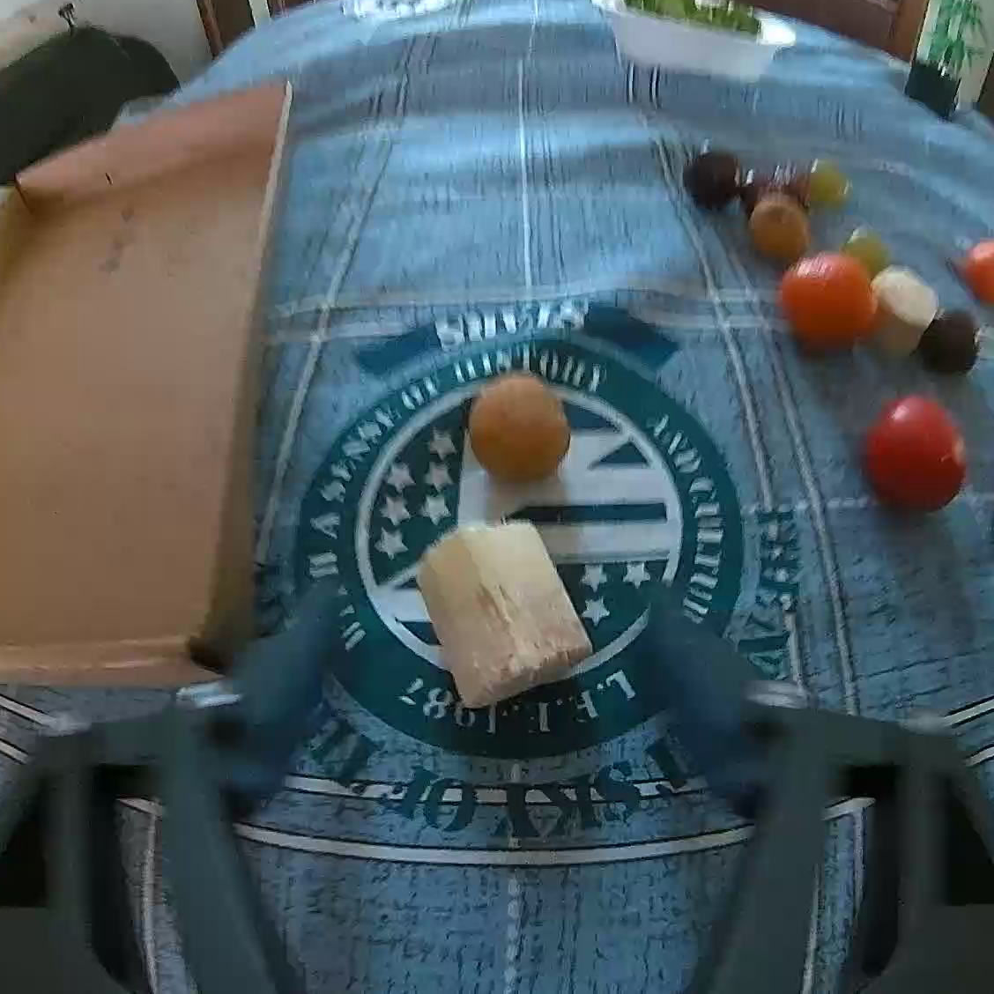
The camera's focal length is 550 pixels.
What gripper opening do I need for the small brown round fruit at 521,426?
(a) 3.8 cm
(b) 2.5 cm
b
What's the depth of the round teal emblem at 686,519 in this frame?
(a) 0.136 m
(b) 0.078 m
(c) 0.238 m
a
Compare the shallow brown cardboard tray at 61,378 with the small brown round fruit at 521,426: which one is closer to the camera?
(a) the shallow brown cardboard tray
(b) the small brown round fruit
b
